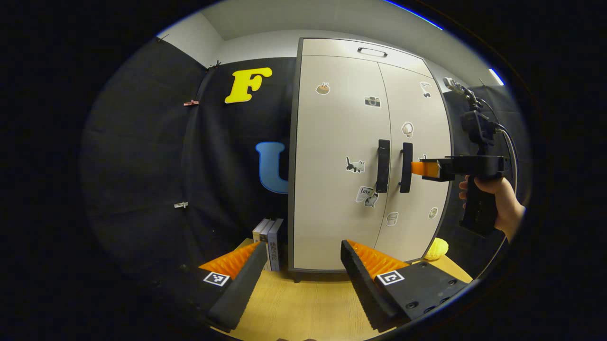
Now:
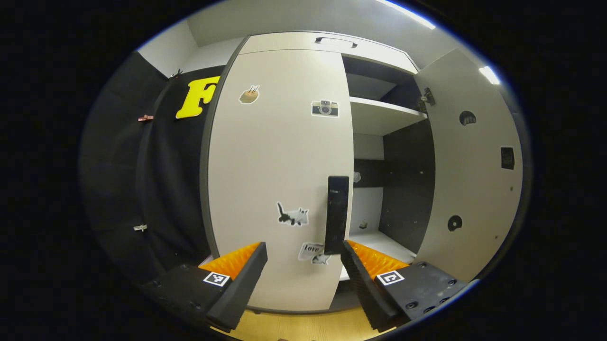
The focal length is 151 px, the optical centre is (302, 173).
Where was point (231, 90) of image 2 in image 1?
[307, 83]
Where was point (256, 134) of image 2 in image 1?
[332, 115]
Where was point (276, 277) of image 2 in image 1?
[336, 220]
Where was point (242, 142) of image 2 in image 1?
[323, 119]
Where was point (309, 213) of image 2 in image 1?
[365, 166]
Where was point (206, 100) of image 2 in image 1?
[254, 88]
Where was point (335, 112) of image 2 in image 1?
[378, 104]
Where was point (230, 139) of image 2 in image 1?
[314, 116]
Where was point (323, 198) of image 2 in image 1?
[374, 156]
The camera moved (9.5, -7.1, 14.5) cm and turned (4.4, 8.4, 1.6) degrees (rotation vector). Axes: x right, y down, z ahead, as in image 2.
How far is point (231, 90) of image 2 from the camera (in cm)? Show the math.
Match in image 1: (307, 83)
Lens distortion: too large to triangulate
Estimated depth: about 23.5 cm
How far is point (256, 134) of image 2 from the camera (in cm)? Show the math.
Match in image 1: (332, 115)
Lens distortion: too large to triangulate
Estimated depth: about 23.7 cm
